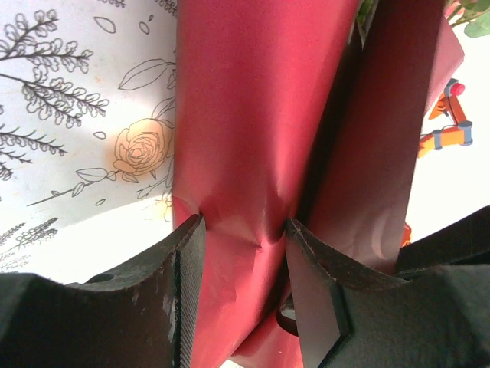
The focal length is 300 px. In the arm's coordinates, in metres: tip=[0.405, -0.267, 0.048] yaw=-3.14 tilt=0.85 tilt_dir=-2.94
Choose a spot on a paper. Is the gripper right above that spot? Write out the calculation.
Paper: at (245, 115)
Where the gripper would land: (244, 222)
Offset right in the picture ≈ -0.003 m
Offset up in the picture ≈ 0.061 m
Picture right, in the arm's axes = (cos(yaw), sin(yaw)) = (cos(-3.14), sin(-3.14)) = (-1.000, -0.002)
Picture up, in the arm's axes = (-sin(yaw), cos(yaw)) = (0.002, -1.000)
Move = offset right × picture right + offset up × picture up = -0.003 × (-1.000, -0.002) + 0.061 × (0.002, -1.000) = (0.003, -0.061) m
Goal = tip + move = (0.405, -0.267) + (0.003, -0.061) = (0.408, -0.328) m
Length of the move = √(0.003² + (-0.061)²) = 0.061 m
Lined up (within 0.02 m)? 0.061 ≥ 0.02, so no
